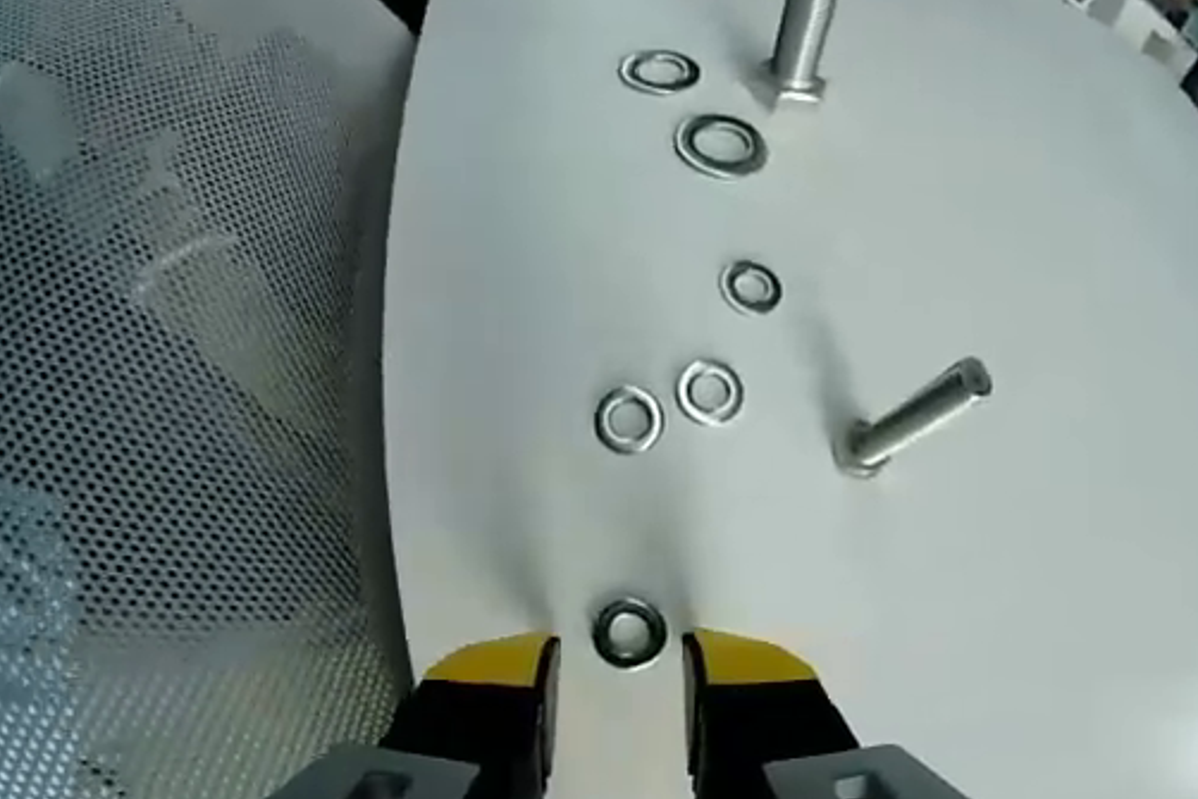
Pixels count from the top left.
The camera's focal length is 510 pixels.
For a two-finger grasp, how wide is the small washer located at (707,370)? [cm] 2.0
